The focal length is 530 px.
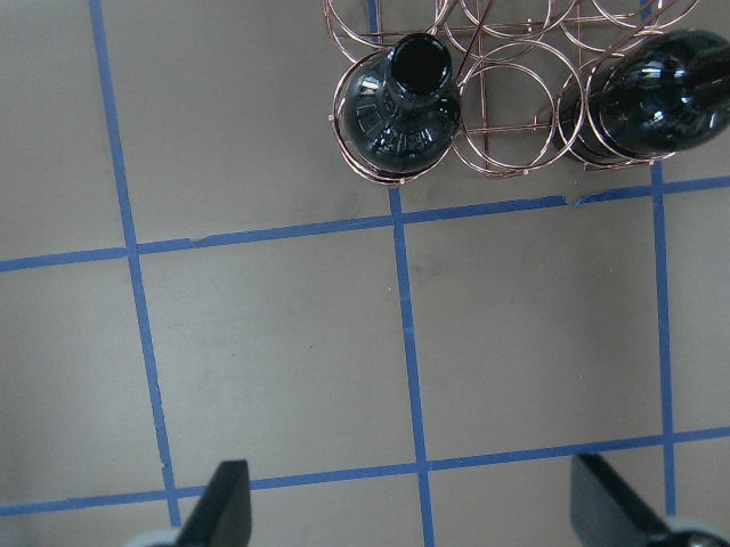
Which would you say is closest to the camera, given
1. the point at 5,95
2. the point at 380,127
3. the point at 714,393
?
the point at 380,127

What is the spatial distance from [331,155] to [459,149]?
0.375ft

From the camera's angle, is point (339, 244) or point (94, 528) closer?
point (339, 244)

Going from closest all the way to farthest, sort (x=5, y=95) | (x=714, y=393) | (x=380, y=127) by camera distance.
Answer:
(x=380, y=127) → (x=5, y=95) → (x=714, y=393)

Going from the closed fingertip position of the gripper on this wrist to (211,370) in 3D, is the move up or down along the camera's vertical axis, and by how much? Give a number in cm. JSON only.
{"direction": "down", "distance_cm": 3.5}

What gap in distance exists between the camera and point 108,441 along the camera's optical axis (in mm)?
503

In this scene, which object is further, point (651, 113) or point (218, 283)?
point (218, 283)

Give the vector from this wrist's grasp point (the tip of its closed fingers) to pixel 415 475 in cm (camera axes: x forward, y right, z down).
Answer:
(34.9, 3.1, 13.9)

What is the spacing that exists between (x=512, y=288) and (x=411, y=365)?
4.65 inches

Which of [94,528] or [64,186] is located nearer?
[64,186]

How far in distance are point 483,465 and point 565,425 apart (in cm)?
8.7

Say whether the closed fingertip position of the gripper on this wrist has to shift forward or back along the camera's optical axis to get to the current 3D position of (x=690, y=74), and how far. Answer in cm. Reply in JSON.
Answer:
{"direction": "forward", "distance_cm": 12.8}

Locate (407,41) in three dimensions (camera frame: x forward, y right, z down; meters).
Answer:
(0.215, 0.015, -0.093)

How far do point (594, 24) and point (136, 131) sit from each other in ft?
1.36

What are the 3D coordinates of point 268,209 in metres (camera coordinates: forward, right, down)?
(0.478, -0.094, -0.055)

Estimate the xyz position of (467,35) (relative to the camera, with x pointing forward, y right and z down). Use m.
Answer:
(0.461, 0.083, -0.205)

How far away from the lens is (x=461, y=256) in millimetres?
484

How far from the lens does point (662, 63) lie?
0.30 m

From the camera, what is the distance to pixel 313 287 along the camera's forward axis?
48.7 centimetres

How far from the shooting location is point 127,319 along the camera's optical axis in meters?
0.49

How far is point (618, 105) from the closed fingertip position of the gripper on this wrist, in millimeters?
279

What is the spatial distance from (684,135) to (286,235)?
12.47 inches

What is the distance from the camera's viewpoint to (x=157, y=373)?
1.626 feet

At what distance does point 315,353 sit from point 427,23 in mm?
313

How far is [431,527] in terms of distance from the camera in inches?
20.28

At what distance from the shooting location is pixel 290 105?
0.47 meters

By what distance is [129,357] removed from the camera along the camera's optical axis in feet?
1.62
